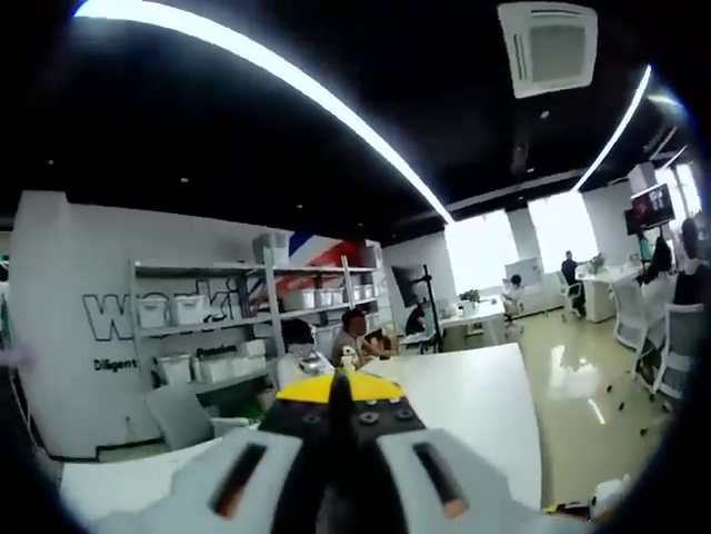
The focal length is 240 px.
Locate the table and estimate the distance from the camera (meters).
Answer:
(467,401), 0.823 meters

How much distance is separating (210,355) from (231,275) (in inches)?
41.57

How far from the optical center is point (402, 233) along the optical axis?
5.966 meters

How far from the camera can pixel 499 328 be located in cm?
296.4

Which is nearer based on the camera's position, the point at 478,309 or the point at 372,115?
the point at 372,115

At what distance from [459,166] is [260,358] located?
160.68 inches

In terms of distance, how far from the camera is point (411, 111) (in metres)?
2.086

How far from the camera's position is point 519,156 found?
3043 mm

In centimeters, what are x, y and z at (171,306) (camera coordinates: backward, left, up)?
(-158.9, 153.4, -35.1)

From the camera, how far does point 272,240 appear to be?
2703mm

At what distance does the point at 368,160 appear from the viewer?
2.800m

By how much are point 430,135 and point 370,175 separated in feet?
3.409

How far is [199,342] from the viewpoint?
2167mm

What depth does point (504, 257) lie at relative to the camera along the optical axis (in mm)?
4920

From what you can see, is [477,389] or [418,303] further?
[418,303]

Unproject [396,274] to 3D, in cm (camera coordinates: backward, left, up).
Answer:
(-189.8, -39.9, -6.6)

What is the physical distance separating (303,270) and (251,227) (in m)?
1.046

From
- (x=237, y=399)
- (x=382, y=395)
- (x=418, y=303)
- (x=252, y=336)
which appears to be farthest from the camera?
(x=252, y=336)
